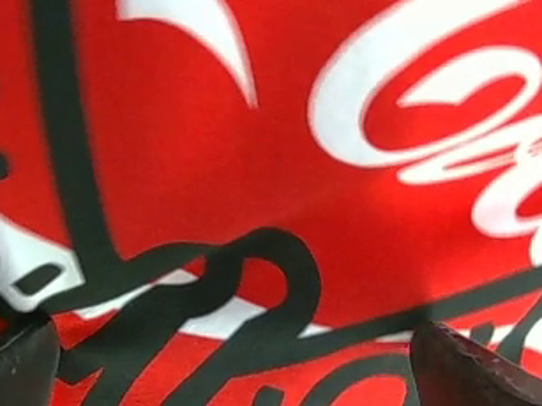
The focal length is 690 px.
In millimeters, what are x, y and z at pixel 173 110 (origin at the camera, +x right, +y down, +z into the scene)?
(-18, -17, 126)

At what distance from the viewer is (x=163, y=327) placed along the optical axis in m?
0.14

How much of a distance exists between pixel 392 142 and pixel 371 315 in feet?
0.14

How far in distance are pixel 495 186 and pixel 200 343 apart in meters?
0.08

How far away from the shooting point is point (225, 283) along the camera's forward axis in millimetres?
144

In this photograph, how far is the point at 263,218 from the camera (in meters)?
0.14

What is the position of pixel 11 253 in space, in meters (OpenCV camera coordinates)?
(-0.048, 0.009, 0.125)

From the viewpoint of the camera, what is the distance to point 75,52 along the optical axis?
11.7cm

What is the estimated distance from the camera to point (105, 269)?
133mm

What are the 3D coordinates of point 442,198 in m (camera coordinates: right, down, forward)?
(0.038, -0.001, 0.157)

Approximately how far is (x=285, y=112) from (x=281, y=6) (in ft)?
0.06

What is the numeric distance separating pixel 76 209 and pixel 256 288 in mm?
43

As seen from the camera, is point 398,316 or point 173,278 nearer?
point 173,278

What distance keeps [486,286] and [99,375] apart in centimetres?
9.5

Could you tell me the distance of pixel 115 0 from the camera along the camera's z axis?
117mm

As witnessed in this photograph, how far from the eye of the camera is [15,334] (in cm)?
12.1

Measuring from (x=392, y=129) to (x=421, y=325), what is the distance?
0.144 ft

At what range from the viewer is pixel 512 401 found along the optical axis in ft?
0.33

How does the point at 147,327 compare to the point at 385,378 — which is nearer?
the point at 147,327

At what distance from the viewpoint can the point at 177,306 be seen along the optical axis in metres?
0.14

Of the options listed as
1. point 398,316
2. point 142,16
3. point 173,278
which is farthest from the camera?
point 398,316

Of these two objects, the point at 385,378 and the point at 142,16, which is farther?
the point at 385,378

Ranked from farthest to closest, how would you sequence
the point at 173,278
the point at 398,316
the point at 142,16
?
the point at 398,316 > the point at 173,278 > the point at 142,16
